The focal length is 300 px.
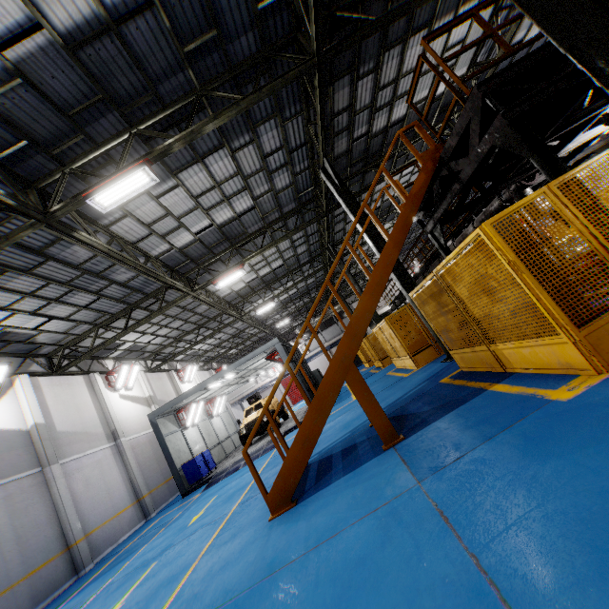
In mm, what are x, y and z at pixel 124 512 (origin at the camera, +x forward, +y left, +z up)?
(13898, 8230, -9490)

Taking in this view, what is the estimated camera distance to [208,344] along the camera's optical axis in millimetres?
27844

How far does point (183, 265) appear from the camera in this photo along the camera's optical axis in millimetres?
14289

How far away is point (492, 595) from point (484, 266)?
3.81 metres

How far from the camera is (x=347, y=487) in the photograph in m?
4.69

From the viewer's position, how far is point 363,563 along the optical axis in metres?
2.82

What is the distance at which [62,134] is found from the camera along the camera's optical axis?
6922mm

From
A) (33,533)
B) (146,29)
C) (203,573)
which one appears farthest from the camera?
(33,533)

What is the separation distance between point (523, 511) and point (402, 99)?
14012mm

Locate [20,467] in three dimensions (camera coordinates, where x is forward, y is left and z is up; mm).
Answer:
(11047, 10305, -5920)

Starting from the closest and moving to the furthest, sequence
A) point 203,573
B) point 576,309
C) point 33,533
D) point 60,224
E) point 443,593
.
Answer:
1. point 443,593
2. point 576,309
3. point 203,573
4. point 60,224
5. point 33,533

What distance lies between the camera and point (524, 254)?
3.92 meters

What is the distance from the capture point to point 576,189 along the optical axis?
4.22 meters

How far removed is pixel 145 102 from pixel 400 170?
22.5 ft

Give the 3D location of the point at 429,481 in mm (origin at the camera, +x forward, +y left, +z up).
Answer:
(3502, -1439, -2041)

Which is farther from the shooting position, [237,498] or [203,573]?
[237,498]

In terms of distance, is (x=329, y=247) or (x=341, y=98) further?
(x=329, y=247)

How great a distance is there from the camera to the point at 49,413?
43.3ft

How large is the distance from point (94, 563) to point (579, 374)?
1645 cm

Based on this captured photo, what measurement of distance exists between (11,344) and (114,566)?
9.64 metres

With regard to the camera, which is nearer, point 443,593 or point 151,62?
point 443,593

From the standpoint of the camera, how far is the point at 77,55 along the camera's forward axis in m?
5.89

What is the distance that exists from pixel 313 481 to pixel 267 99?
32.8 feet
